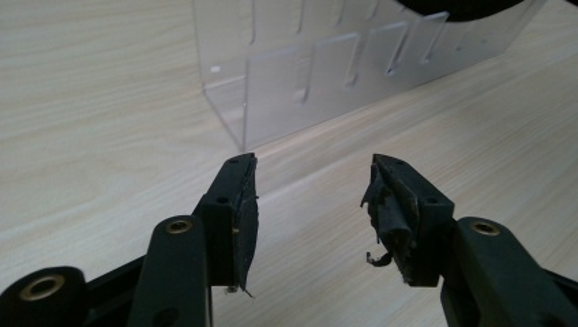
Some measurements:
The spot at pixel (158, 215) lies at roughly 16.0 cm from the camera.
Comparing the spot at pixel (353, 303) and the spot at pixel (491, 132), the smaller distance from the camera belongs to the spot at pixel (353, 303).
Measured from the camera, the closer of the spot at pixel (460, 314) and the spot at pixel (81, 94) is the spot at pixel (460, 314).
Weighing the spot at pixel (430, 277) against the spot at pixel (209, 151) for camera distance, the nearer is the spot at pixel (430, 277).
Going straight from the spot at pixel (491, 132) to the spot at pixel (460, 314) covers 22.2 cm.
